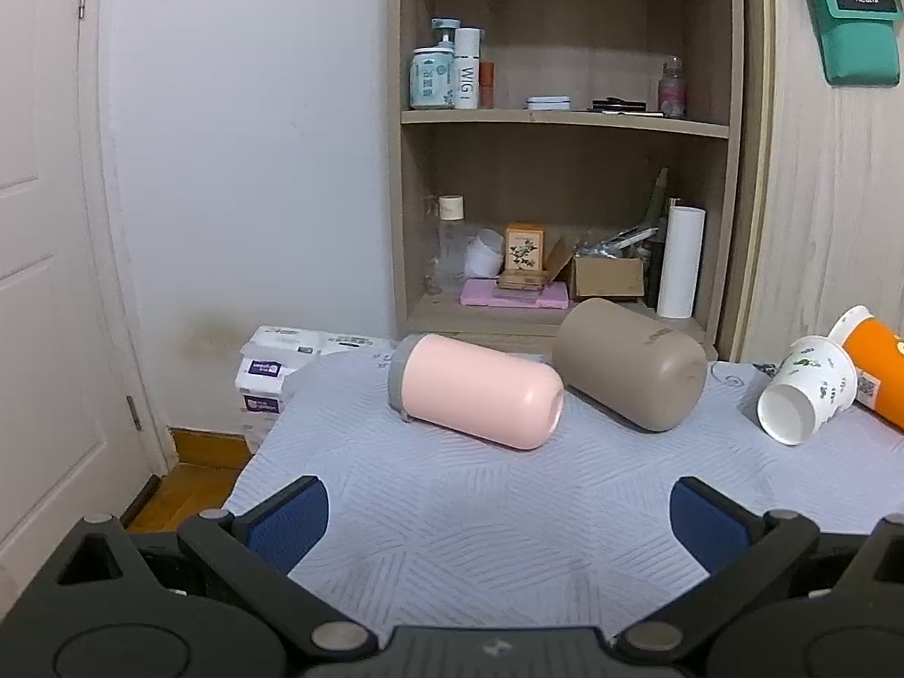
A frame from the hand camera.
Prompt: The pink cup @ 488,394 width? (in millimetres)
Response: 59 millimetres.

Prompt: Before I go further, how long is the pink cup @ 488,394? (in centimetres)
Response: 12.0 centimetres.

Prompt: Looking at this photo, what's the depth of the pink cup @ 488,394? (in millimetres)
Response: 350 millimetres.

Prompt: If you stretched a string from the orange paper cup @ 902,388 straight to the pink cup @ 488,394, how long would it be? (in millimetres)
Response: 356 millimetres.

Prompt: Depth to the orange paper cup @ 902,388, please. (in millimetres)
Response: 360 millimetres.

